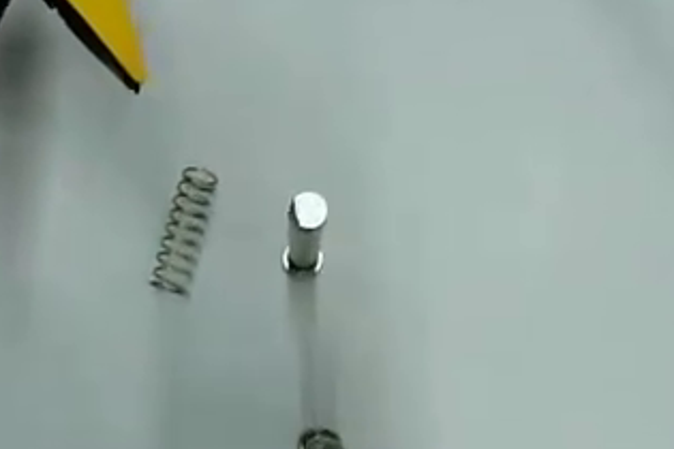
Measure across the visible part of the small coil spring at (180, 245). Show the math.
True span: about 5.4 cm
Edges: (168, 291), (202, 168)
Apparent span = sqrt((202 - 168)^2 + (291 - 168)^2) = 128 px
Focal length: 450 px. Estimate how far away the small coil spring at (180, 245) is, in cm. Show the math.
Distance from the camera = focal length * true span / apparent span = 450 * 5.4 / 128 = 19.0 cm
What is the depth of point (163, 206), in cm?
18.8
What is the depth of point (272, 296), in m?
0.18
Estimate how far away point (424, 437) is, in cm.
16.9
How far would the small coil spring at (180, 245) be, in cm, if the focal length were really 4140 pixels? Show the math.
Distance from the camera = focal length * true span / apparent span = 4140 * 5.4 / 128 = 174.7 cm
